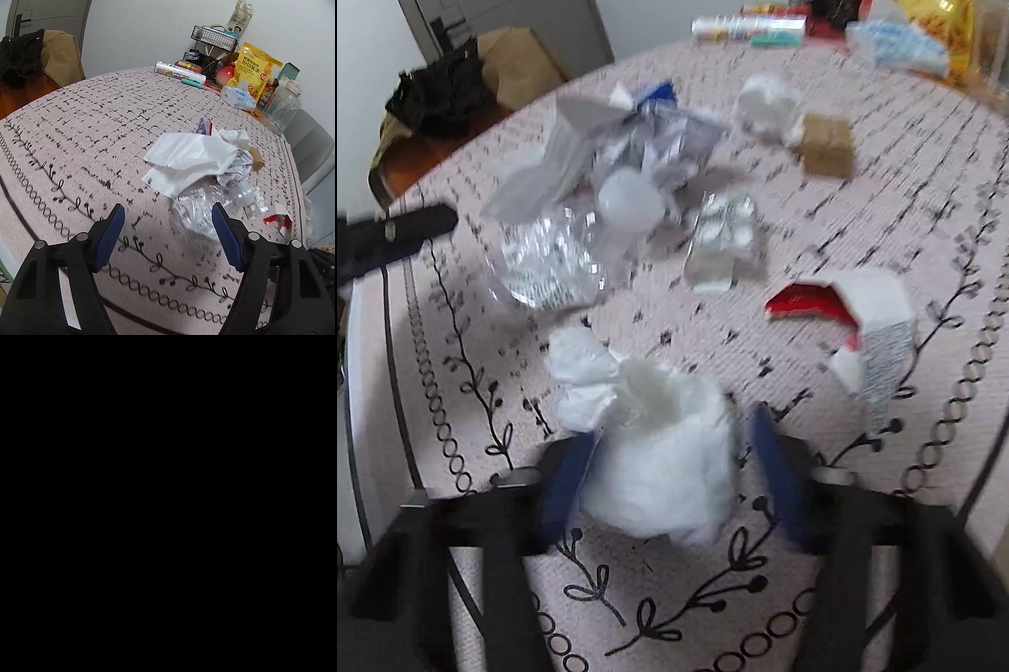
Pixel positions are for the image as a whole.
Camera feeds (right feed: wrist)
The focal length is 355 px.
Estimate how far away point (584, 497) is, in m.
0.101
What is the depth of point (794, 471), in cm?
7.8
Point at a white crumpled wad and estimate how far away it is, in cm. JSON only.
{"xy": [661, 471], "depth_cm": 10.3}
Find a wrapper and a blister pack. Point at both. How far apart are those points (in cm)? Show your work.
Wrapper: pixel (840, 315), depth ≈ 13.9 cm
Blister pack: pixel (725, 241), depth ≈ 14.4 cm
Gap in the image plane ≈ 5.8 cm
Depth gap = 14.4 − 13.9 = 0.5 cm
Straight-line distance = √(gap in the image plane² + depth gap²) = √(5.8² + 0.5²) = 5.8 cm
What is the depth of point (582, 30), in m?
1.310
